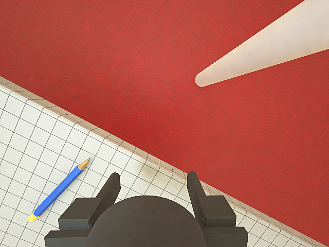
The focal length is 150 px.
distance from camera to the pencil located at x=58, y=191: 8 inches
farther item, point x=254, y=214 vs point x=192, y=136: Point x=192, y=136
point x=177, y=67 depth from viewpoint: 37 inches
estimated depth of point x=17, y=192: 8 inches
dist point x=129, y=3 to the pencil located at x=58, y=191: 41 inches
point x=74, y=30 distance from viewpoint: 35 inches
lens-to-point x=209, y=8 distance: 35 inches
